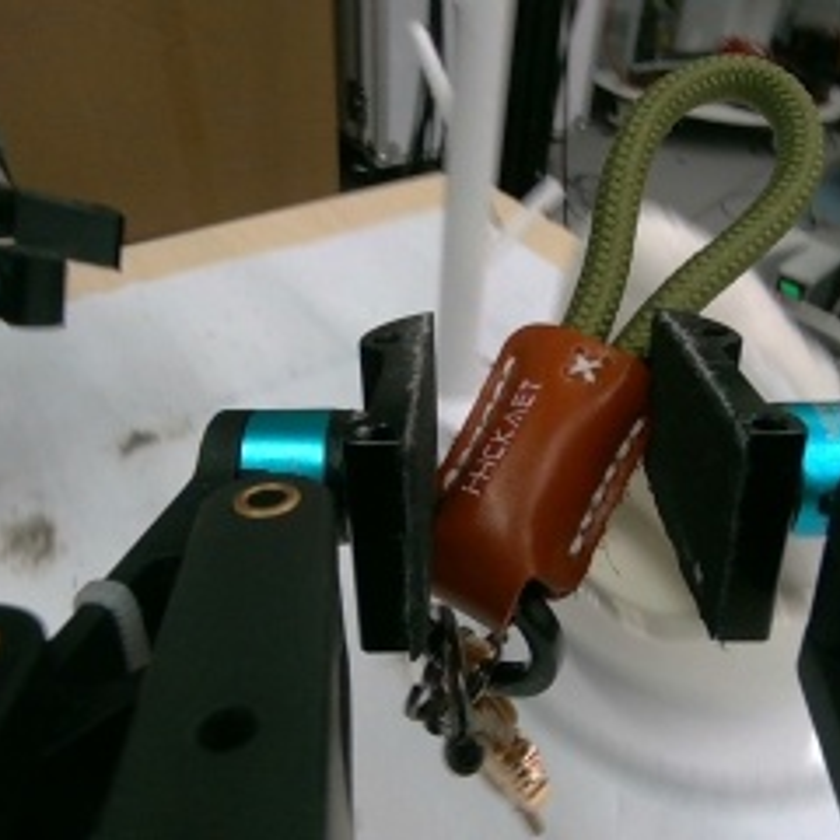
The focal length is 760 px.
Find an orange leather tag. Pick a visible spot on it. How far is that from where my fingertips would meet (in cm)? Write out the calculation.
Where the fingertips would meet: at (542, 463), depth ~ 11.2 cm
Orange leather tag: at (547, 446), depth ~ 10.5 cm
Ahead = object depth - fingertip depth = 10.5 - 11.2 = -0.7 cm
Right of the fingertips ~ 0.0 cm
Down from the fingertips ~ -0.3 cm
Straight-line distance = sqrt(ahead**2 + right**2 + down**2) = sqrt((-0.7)**2 + 0.0**2 + (-0.3)**2) = 0.8 cm
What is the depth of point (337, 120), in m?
2.03
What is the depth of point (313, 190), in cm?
205.6
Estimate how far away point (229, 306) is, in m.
0.44
